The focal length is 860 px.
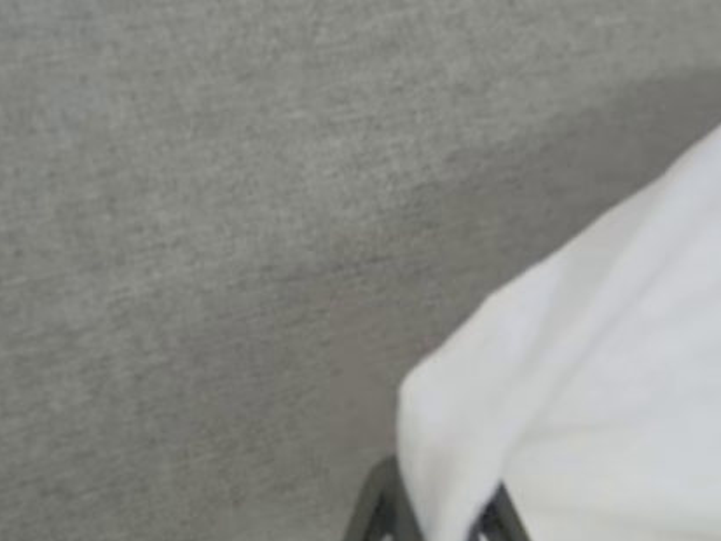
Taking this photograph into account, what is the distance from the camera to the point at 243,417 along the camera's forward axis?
0.162m

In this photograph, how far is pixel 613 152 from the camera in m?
0.194

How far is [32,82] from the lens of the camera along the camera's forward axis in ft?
0.601

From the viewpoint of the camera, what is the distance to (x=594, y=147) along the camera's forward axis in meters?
0.194

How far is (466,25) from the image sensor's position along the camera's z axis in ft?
0.662

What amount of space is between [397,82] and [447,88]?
1.1cm

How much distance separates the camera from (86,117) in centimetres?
18.1

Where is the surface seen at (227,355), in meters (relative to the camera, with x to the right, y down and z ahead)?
(-0.025, 0.016, 0.166)

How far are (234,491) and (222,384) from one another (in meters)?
0.020

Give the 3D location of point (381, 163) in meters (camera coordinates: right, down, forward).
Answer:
(0.005, -0.022, 0.186)

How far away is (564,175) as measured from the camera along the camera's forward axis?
0.190 m

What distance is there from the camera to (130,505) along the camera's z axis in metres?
0.154

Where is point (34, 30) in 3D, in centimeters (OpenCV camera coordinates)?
(-6.6, -4.9, 18.8)

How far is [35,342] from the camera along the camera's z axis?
6.42 inches
